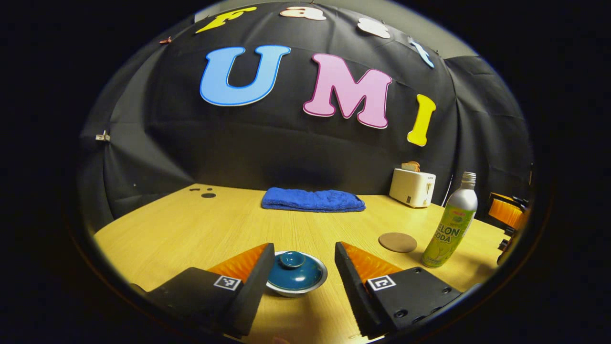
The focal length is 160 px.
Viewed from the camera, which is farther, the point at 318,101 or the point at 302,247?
the point at 318,101

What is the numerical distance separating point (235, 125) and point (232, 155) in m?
0.131

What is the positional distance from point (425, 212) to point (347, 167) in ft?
1.293

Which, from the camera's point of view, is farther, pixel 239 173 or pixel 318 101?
pixel 239 173

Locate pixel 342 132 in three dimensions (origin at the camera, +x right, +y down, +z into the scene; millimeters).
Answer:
(132, -190, 567)

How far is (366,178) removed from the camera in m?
0.659

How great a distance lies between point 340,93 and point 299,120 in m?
0.204

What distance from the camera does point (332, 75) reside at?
0.484m

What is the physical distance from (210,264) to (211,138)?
518mm

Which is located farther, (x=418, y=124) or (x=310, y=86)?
(x=418, y=124)

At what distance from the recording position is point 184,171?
525mm

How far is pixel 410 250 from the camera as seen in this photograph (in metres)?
0.219

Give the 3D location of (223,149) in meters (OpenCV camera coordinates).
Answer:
(-0.329, -0.114, 0.523)

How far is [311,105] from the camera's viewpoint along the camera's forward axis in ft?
1.686

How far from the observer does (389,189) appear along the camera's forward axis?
0.710 m

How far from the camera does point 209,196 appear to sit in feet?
1.540

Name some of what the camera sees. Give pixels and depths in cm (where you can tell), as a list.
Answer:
- table (191, 229): 23.1 cm
- water bottle (451, 222)
- round coaster (398, 242): 25.9 cm
- lidded teacup (295, 273): 12.2 cm

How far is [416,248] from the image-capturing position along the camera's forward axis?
0.224m
